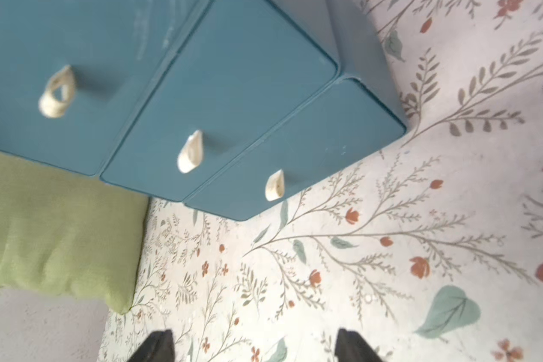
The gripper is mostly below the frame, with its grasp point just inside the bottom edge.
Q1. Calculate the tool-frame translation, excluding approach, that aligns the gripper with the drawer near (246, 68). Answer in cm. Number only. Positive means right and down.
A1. (-0.5, -7.2)

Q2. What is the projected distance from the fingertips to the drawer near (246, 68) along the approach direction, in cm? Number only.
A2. 9.2

